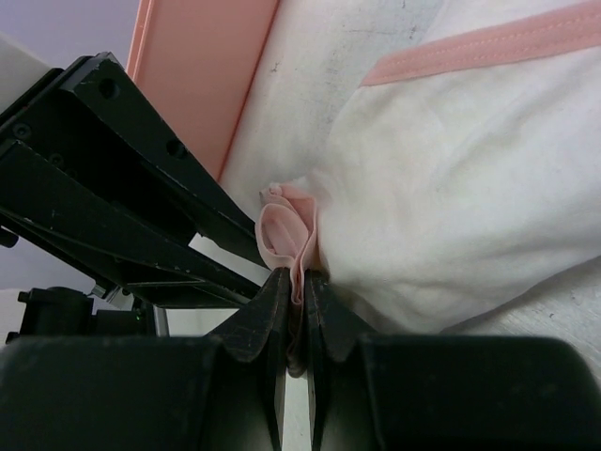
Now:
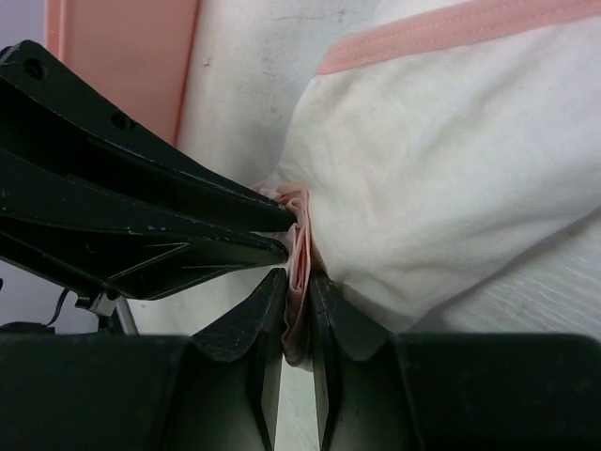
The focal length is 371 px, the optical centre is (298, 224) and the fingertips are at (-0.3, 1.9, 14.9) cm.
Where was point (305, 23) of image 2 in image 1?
[375, 37]
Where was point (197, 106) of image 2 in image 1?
[258, 109]
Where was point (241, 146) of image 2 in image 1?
[292, 150]
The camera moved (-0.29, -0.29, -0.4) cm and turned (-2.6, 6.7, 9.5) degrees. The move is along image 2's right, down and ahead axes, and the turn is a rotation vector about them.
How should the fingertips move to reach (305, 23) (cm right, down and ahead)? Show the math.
In image 1: (375, 37)
Lens distortion: small
Without the rotation = (375, 37) rotated by (2.6, -6.7, -9.5) degrees = (299, 11)
Parallax in y = 11 - 23 = -12 px
Pixels from centre = 11 - 224 = -213 px
Depth = (focal length * move down - pixels from centre * move ahead) / parallax = (371 * (-0.29) - (-213) * (-0.4)) / (-12) = (-107.59 - 85.2) / (-12) = -192.79 / (-12) = 16.1 cm
Right of the camera = (x - centre x) * depth / focal length = (305 - 298) * 16.1 / 371 = 0.3 cm
Down from the camera = (y - centre y) * depth / focal length = (23 - 224) * 16.1 / 371 = -8.7 cm
From the fingertips = (right, down, depth) - fingertips = (0.3, -8.7, 16.1) - (-0.3, 1.9, 14.9) = (0.6, -10.6, 1.2) cm
Between the fingers? no
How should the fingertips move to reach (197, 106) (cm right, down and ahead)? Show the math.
In image 1: (258, 109)
Lens distortion: small
Without the rotation = (258, 109) rotated by (2.6, -6.7, -9.5) degrees = (192, 100)
Parallax in y = 100 - 106 = -6 px, too small to triangulate
Depth by eye ~ 27.3 cm
Right of the camera = (x - centre x) * depth / focal length = (197 - 298) * 27.3 / 371 = -7.4 cm
Down from the camera = (y - centre y) * depth / focal length = (106 - 224) * 27.3 / 371 = -8.7 cm
From the fingertips = (right, down, depth) - fingertips = (-7.4, -8.7, 27.3) - (-0.3, 1.9, 14.9) = (-7.1, -10.6, 12.4) cm
Between the fingers? no
